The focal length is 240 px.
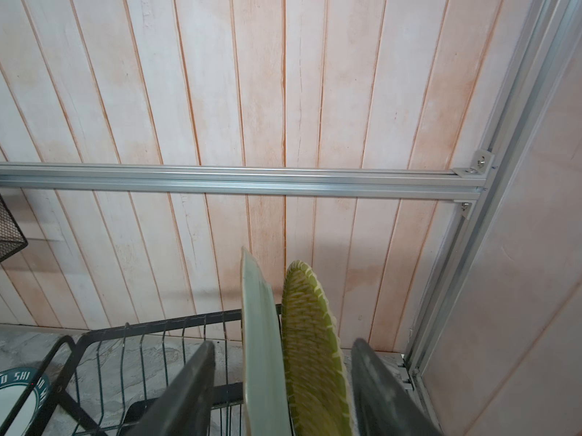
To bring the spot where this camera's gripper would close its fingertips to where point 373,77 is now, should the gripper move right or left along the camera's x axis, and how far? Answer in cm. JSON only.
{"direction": "right", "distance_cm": 11.2}

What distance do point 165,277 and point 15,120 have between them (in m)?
0.347

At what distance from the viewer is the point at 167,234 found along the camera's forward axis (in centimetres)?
46.0

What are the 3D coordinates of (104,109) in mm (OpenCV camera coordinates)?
(-287, -157, 362)

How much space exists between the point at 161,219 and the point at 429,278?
50.9 cm

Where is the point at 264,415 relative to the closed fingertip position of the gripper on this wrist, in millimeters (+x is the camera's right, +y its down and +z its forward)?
(-9, 43, 28)

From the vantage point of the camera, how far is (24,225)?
468mm

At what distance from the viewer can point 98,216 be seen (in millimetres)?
450

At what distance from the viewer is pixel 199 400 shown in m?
0.067

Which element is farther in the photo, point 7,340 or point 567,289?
point 7,340

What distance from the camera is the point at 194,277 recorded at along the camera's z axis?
0.502 m

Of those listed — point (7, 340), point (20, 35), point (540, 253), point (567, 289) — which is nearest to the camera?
point (567, 289)

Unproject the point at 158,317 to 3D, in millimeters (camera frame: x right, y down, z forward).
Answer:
(-307, 215, 557)

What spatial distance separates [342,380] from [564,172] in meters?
0.319

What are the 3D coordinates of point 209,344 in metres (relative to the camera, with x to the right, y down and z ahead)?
(-0.029, 0.043, 0.087)

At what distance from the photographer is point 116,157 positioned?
395 mm

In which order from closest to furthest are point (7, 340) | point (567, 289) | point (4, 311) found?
point (567, 289)
point (7, 340)
point (4, 311)

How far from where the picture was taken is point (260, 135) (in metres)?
0.367

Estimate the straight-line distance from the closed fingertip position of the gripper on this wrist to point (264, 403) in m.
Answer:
0.051

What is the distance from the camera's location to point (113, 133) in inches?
14.92

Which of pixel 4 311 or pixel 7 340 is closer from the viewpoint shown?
pixel 7 340

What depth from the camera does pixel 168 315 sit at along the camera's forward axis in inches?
21.80

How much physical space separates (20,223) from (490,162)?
2.662 ft

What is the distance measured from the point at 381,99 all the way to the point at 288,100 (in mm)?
126

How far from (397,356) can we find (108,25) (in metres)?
0.745

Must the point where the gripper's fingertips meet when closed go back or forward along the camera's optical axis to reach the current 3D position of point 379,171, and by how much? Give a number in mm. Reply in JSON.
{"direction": "forward", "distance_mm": 257}
